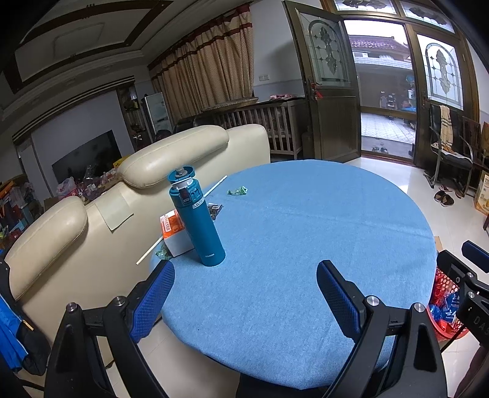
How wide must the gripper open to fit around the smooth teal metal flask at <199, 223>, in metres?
0.060 metres
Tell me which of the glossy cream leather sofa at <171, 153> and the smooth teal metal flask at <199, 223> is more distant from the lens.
The glossy cream leather sofa
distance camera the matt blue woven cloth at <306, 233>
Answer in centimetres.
47.0 centimetres
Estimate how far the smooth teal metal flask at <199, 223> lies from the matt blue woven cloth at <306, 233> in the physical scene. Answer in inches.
10.7 inches
